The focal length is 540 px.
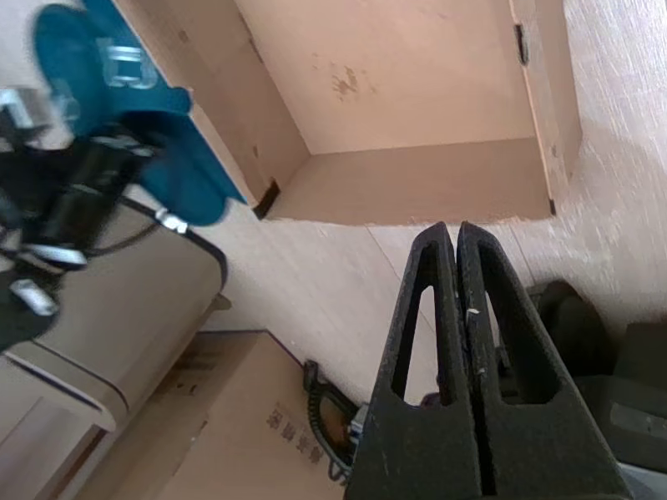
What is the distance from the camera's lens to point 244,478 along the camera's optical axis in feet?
3.45

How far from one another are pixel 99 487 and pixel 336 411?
1.535 ft

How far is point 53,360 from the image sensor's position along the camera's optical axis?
0.85 metres

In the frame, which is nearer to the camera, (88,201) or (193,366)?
(88,201)

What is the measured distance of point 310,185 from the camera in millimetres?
626

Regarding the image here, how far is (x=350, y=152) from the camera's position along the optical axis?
640 mm

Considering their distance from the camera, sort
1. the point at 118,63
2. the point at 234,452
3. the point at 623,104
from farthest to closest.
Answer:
the point at 234,452 > the point at 118,63 > the point at 623,104

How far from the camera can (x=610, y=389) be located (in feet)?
1.47

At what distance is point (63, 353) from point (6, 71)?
46.1 cm

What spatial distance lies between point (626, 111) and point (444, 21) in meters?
0.18

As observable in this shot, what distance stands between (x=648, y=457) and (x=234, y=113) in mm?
508

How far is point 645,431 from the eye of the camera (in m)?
0.42

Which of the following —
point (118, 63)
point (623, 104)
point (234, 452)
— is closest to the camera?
point (623, 104)

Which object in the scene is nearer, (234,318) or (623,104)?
(623,104)

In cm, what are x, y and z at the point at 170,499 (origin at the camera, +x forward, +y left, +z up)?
(94.8, 27.2, -42.4)

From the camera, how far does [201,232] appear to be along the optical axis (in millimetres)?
1004

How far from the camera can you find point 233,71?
576 mm

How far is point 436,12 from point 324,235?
1.391ft

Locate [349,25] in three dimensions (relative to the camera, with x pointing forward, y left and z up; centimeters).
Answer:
(52.9, -1.7, 21.9)

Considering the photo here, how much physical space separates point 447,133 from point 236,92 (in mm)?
225

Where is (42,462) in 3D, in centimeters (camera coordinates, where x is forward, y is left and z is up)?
(115.2, 57.4, -42.7)

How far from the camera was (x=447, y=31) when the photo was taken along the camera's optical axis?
1.593 feet

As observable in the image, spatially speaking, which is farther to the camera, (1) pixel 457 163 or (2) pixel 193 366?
(2) pixel 193 366
